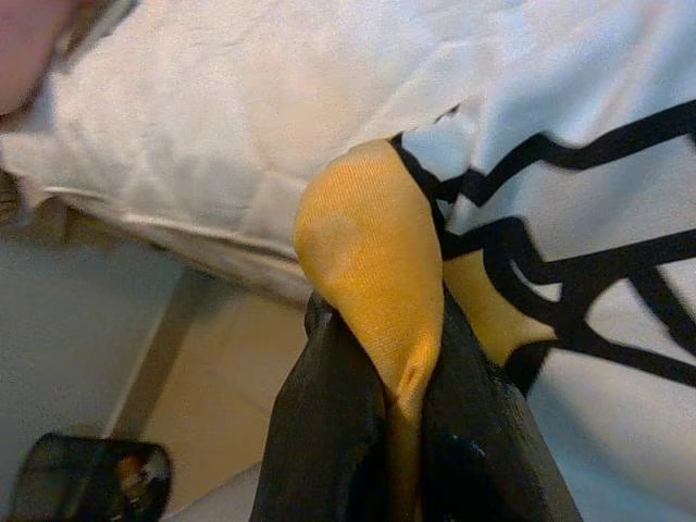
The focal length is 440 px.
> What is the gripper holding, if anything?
A bunched section of yellow fabric.
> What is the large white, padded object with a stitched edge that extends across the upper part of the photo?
It appears to be a mattress.
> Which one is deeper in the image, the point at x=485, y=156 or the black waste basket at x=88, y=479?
The black waste basket at x=88, y=479
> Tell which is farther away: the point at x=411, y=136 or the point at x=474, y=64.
The point at x=474, y=64
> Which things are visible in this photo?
The photo shows a white padded surface resembling a mattress, a fabric with white, black and yellow areas, dark gripper fingers, a tiled floor and a dark container.
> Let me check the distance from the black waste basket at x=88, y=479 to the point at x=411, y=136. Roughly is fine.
49 inches
